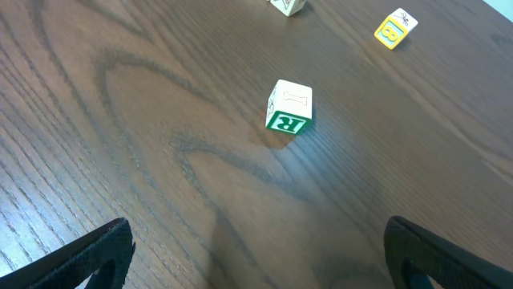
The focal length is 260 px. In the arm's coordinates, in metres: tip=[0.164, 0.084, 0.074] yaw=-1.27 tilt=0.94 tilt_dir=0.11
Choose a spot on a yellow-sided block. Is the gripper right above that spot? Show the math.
Yellow-sided block: pixel (390, 33)
Spot straight below the gripper: (220, 257)
Error right in the image: about 0.182 m
Error up in the image: about 0.247 m
Image right, in the arm's axes = (cos(yaw), sin(yaw)) = (cos(-1.27), sin(-1.27)) = (0.296, -0.955)
Image up, in the arm's axes = (-sin(yaw), cos(yaw)) = (0.955, 0.296)
Move = error right * image right + error up * image up = 0.182 * (0.296, -0.955) + 0.247 * (0.955, 0.296) = (0.290, -0.101) m
New position = tip + move = (0.164, 0.084) + (0.290, -0.101) = (0.454, -0.017) m
Distance to move = sqrt(0.290^2 + (-0.101)^2) = 0.307 m
Lined up (within 0.02 m)? 0.307 >= 0.02, so no
